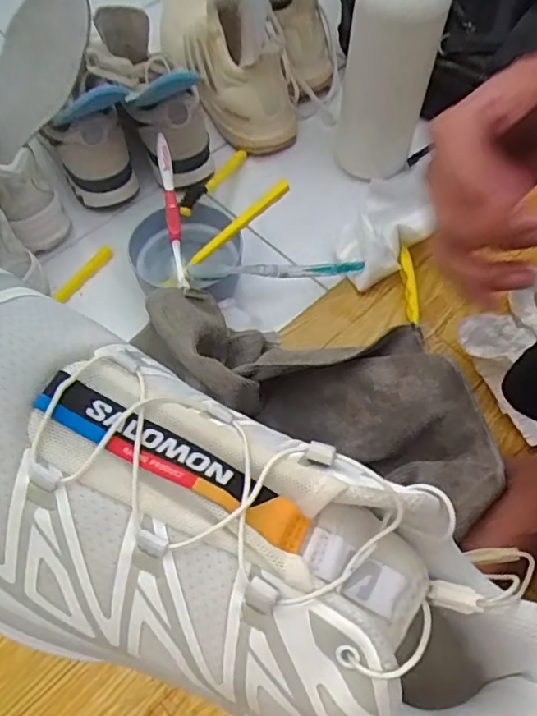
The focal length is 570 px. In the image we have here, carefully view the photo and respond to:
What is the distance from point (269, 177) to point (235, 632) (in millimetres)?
616

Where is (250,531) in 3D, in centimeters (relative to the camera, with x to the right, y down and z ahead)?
(-0.5, 5.1, 16.3)

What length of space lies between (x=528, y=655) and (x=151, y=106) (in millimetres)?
576

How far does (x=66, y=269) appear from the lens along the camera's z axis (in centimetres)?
62.0

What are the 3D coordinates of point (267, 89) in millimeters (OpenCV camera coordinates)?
(-2, -292, 643)

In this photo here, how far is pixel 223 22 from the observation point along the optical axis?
69.7cm

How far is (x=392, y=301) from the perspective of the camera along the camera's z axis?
0.594m

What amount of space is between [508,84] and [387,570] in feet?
0.802

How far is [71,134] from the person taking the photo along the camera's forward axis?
0.581 meters

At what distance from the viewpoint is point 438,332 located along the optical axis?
22.41 inches

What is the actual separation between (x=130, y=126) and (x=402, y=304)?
34.5cm

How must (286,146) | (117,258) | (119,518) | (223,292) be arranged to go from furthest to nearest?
(286,146) > (117,258) > (223,292) > (119,518)

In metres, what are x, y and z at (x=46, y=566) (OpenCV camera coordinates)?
(-0.067, 0.063, 0.164)

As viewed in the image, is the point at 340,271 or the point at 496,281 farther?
the point at 340,271

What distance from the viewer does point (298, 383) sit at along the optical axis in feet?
1.694

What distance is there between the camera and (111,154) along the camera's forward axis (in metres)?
0.606

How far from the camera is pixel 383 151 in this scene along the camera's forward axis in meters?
0.654

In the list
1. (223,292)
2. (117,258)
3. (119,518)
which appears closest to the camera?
(119,518)

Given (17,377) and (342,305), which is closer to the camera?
(17,377)

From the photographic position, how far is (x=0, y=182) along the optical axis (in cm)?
54.1

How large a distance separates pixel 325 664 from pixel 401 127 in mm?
603
